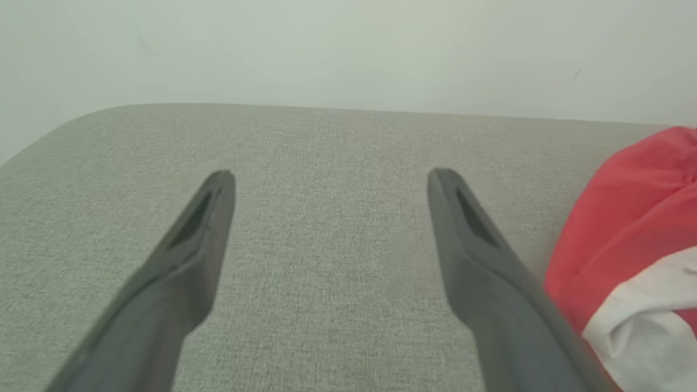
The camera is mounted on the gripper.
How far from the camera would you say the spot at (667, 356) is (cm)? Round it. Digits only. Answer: 19
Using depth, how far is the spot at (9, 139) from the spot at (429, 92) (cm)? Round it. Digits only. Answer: 65
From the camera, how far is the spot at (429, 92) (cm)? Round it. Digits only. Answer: 66
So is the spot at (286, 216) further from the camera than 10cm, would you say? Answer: Yes.
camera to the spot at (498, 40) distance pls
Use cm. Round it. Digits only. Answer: 62
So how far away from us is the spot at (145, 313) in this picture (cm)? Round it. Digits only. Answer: 7
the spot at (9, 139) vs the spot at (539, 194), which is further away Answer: spot at (9, 139)
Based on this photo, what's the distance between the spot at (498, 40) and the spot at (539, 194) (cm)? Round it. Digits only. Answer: 35
